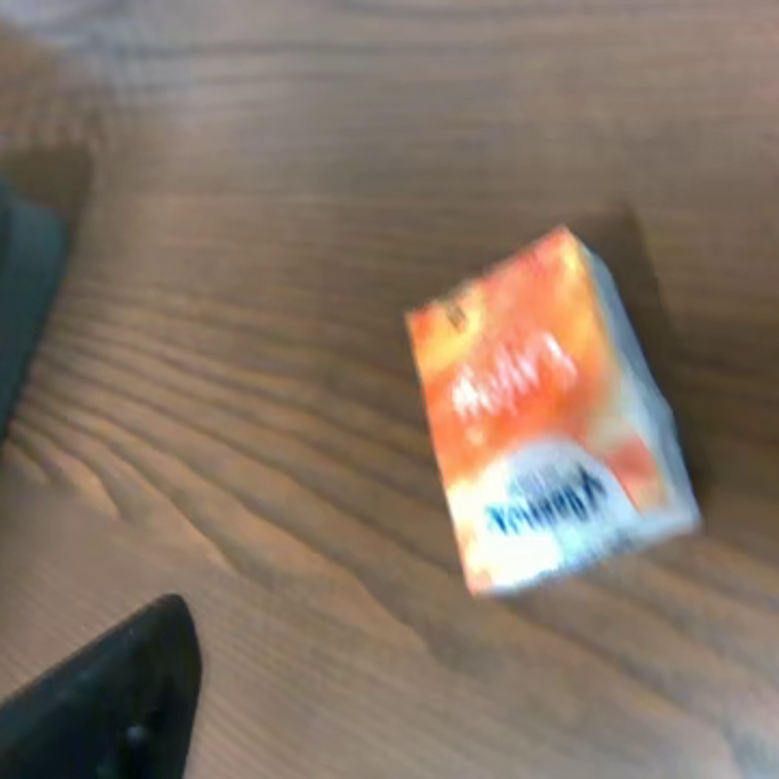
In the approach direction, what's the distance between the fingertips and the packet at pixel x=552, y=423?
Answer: 6.6 cm
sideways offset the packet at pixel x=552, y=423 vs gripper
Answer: 1.7 cm to the right
